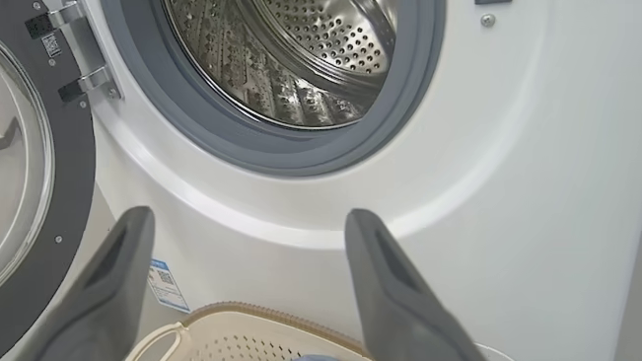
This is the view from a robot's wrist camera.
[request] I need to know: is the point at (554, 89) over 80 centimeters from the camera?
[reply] no
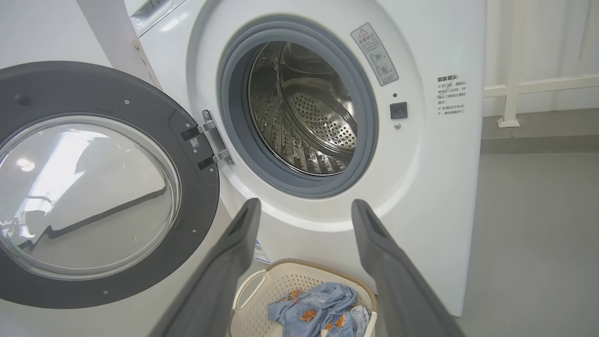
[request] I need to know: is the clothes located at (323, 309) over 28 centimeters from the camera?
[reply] yes
